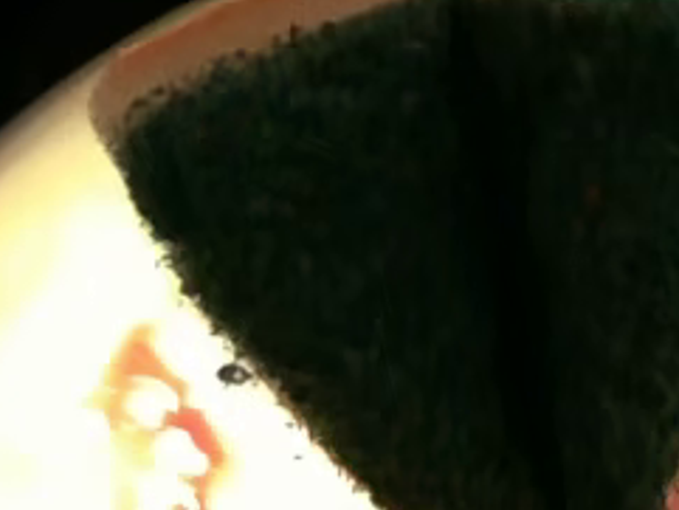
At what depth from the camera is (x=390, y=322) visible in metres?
0.071

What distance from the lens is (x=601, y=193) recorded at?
0.065 meters

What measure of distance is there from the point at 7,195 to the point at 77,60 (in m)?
0.025

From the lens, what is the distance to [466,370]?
0.229ft

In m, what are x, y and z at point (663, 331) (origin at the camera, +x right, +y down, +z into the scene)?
(0.024, 0.006, 0.065)

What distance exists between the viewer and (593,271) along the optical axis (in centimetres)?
6.6

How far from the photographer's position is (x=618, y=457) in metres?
0.067

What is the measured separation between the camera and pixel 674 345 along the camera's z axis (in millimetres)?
66

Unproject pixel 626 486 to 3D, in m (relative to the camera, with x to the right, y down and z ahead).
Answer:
(0.022, 0.018, 0.067)

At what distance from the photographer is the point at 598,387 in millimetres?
67

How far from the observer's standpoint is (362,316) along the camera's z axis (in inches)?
2.84

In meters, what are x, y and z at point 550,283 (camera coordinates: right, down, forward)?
(0.016, 0.002, 0.067)

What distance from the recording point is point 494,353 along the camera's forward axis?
69mm
